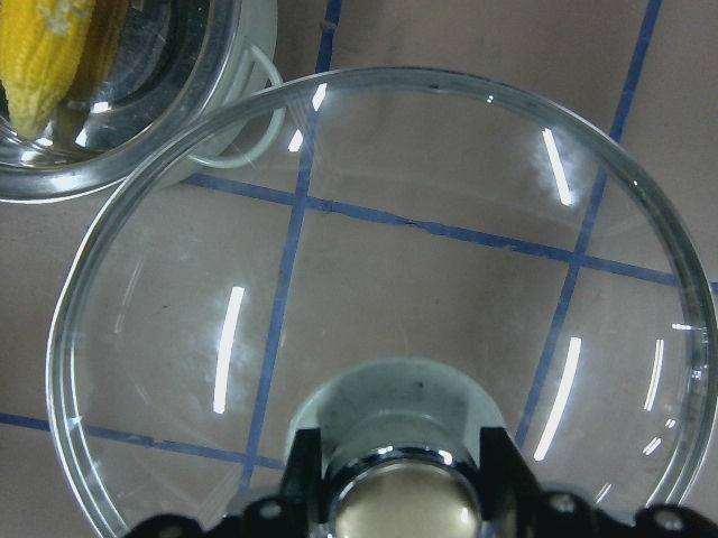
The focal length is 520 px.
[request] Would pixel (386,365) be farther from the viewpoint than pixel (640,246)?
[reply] no
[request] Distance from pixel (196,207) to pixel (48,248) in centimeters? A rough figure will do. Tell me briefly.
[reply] Pixel (48,248) and pixel (196,207) sit about 12 cm from each other.
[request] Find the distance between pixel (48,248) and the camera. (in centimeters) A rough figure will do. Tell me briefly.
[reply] From where the picture was taken, pixel (48,248) is about 42 cm away.
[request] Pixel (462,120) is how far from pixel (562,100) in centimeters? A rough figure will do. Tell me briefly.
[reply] The vector from pixel (562,100) to pixel (462,120) has a length of 8 cm.
